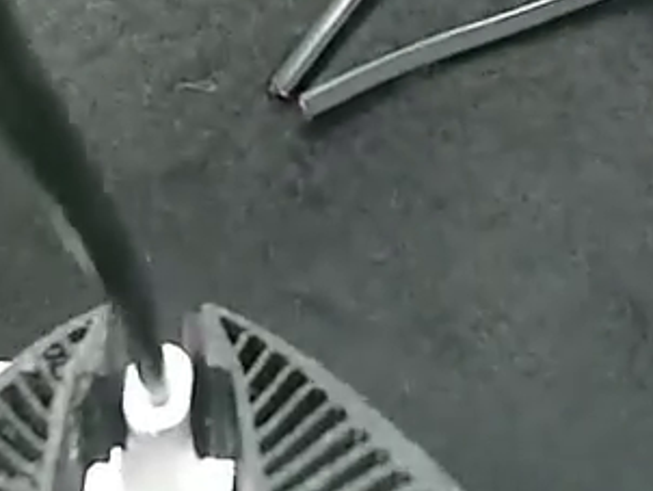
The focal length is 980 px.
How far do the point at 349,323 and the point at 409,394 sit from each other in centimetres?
1.6

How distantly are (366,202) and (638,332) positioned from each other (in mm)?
51

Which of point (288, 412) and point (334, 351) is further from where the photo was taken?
point (334, 351)

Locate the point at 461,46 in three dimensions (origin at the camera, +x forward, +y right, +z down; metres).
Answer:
(0.186, 0.025, -0.037)

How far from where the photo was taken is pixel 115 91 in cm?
17.9

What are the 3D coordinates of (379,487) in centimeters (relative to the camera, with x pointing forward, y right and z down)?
(9.9, 0.5, 2.4)

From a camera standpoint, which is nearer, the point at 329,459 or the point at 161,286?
the point at 329,459

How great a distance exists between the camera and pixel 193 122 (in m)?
0.179

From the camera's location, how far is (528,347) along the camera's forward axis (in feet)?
0.568

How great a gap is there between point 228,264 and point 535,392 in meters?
0.056

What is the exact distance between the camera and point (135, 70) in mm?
181

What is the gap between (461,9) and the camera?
19.0 centimetres

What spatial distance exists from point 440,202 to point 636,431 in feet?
0.164

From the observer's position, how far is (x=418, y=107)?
18.3 centimetres

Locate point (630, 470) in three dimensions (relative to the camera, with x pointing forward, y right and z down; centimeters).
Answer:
(16.9, 4.9, 3.7)

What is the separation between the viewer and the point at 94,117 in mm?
177

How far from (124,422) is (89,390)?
0.011 metres

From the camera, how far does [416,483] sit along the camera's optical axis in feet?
0.327

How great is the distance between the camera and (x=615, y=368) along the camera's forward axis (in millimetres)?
173

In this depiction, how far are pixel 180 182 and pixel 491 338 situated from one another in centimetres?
6.1

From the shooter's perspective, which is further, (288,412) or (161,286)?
(161,286)
